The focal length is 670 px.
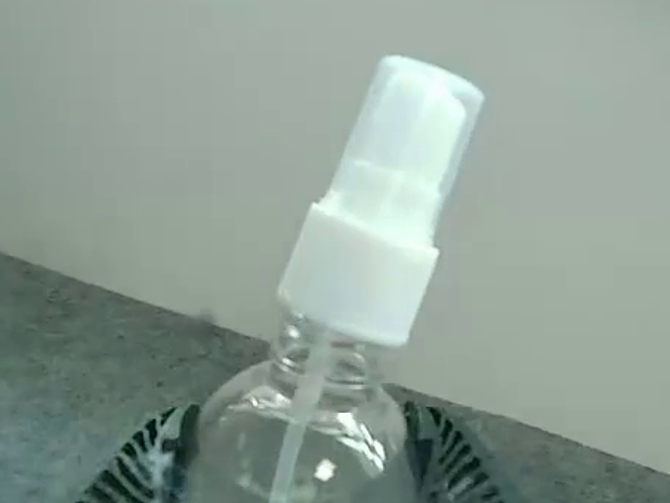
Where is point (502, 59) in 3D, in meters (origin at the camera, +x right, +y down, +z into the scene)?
(0.068, -0.078, 0.279)

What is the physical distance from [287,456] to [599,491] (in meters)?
0.222

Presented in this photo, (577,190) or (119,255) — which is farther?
(119,255)

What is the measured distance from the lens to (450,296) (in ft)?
1.033

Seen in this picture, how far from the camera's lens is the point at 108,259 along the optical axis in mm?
381

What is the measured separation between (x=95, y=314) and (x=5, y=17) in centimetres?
16.4

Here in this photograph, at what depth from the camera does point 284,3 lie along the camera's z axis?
0.996ft

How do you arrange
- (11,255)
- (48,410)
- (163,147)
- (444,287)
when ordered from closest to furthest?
(48,410)
(444,287)
(163,147)
(11,255)

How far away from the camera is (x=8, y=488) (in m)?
0.234

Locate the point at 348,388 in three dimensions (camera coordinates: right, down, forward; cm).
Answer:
(0.2, 2.2, 10.6)

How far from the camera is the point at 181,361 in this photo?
0.327 m

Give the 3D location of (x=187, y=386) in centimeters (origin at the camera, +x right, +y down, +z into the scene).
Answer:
(-6.9, 6.3, 30.8)

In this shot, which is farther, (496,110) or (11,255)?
(11,255)

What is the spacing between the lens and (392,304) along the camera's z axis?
9.8 centimetres

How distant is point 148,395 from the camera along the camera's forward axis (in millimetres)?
297

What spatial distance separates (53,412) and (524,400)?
21.2cm

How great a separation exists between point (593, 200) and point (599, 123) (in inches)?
1.23

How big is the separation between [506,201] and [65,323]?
229mm

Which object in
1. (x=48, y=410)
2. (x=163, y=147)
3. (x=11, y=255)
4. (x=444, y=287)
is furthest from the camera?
(x=11, y=255)

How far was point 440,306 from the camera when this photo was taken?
31.8cm

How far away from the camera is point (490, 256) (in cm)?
30.3

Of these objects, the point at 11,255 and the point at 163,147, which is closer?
the point at 163,147

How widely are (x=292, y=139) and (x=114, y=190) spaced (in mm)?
111
